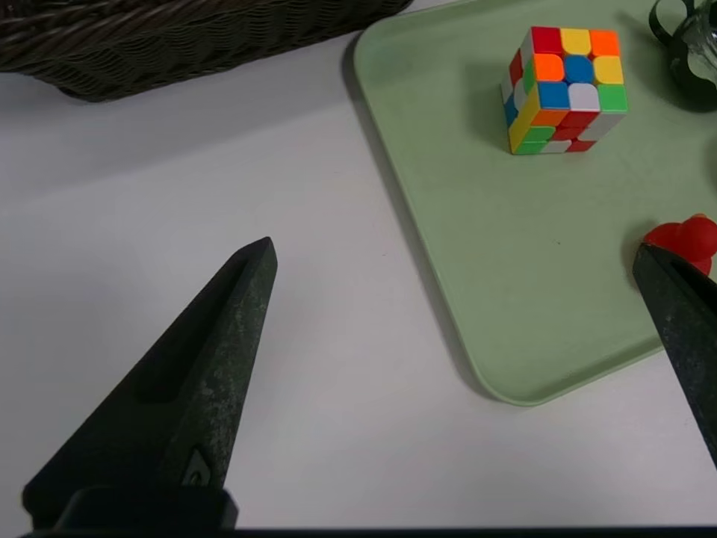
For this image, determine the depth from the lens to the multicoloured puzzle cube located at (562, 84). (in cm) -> About 27.6 cm
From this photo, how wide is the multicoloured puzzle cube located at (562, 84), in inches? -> About 3.0 in
